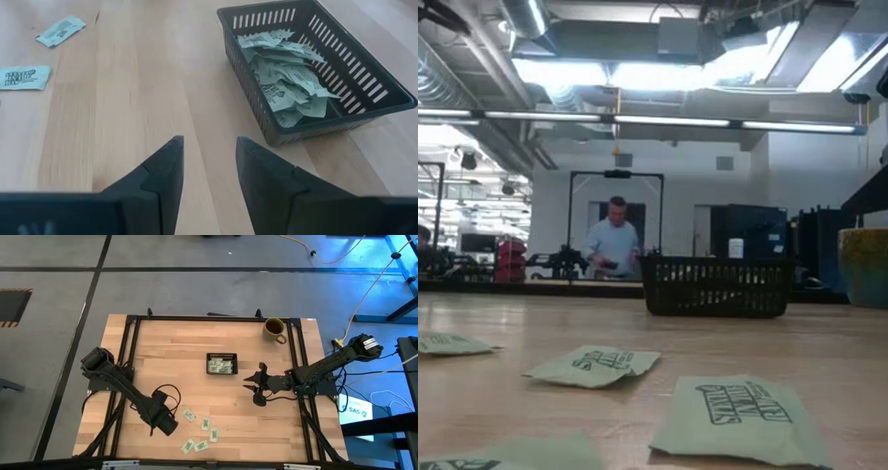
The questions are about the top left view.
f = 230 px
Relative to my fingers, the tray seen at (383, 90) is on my right.
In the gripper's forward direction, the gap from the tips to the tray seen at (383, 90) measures nine centimetres.
